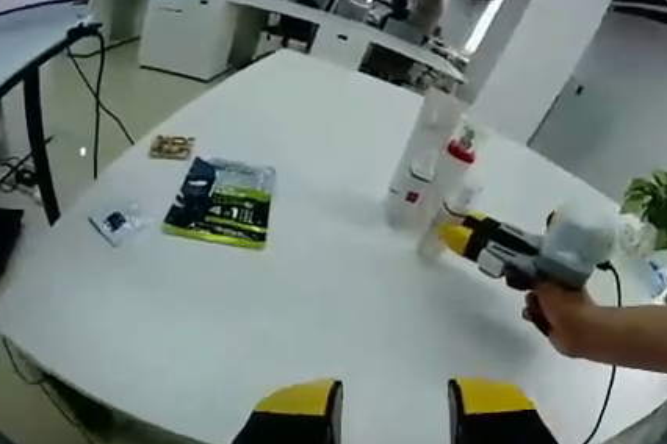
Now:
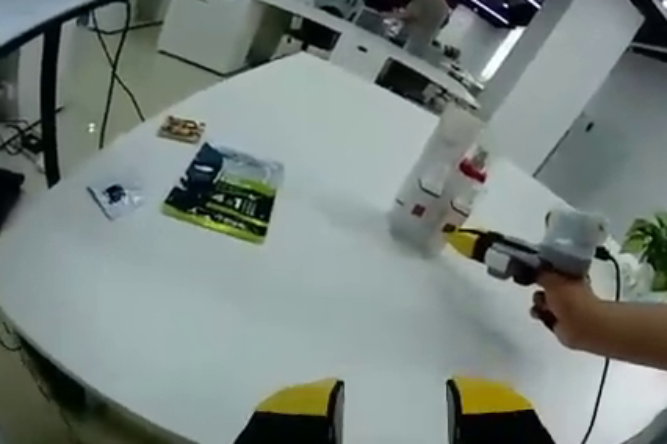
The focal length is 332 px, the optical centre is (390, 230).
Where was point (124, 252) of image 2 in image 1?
[132, 277]
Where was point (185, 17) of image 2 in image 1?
[161, 30]
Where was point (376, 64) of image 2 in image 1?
[358, 51]
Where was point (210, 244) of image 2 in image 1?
[212, 257]
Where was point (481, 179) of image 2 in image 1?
[470, 160]
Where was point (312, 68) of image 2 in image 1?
[294, 64]
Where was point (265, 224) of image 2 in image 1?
[263, 230]
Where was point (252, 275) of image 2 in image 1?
[257, 282]
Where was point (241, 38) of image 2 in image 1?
[220, 41]
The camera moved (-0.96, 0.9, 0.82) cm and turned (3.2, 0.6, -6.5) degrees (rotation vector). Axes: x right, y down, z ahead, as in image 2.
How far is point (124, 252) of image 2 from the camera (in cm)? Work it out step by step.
In image 1: (132, 277)
Lens distortion: too large to triangulate
Estimated depth ≈ 21.7 cm
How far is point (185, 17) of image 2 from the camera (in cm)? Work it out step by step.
In image 1: (161, 30)
Lens distortion: too large to triangulate
Estimated depth ≈ 183.7 cm
